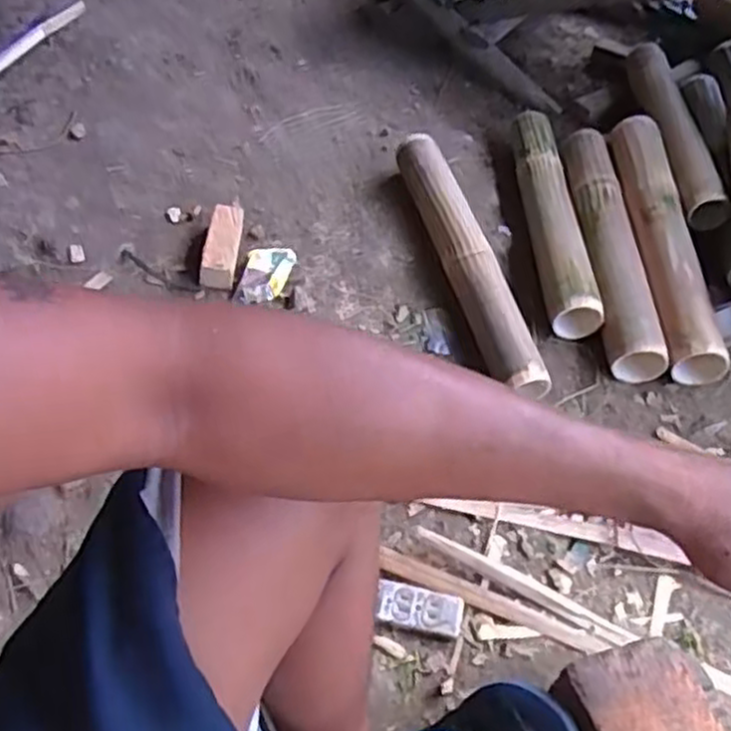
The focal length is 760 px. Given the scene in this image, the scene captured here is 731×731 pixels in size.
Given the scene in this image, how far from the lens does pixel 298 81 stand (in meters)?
1.502

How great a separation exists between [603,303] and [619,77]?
0.716 m

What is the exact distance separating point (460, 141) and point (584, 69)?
0.426 metres

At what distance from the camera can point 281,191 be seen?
1.255 metres

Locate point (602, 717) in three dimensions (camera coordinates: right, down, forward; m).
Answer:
(0.192, 0.288, 0.632)

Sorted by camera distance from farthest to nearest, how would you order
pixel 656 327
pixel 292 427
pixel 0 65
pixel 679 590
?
pixel 0 65 → pixel 656 327 → pixel 679 590 → pixel 292 427

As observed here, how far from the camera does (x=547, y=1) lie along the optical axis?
1.458 meters

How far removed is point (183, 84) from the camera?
1.433 m

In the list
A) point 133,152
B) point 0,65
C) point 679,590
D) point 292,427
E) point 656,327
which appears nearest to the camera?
point 292,427

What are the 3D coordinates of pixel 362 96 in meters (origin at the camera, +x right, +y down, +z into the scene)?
(-0.009, -0.520, 1.480)

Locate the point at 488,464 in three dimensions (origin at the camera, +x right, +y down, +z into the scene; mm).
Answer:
(53, 43, 337)

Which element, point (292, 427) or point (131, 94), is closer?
point (292, 427)

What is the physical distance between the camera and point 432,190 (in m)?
1.185

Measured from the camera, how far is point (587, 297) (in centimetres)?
105.5

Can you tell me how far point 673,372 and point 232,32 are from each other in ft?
3.668

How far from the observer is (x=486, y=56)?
5.100 ft

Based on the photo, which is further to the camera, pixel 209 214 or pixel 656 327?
pixel 209 214

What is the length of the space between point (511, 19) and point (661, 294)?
2.461ft

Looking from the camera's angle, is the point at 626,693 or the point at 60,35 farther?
the point at 60,35

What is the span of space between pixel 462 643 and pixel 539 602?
0.097 meters

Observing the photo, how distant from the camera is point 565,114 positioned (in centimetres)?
150.2

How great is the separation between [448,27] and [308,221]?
62.2cm

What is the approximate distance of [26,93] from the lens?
1343 millimetres
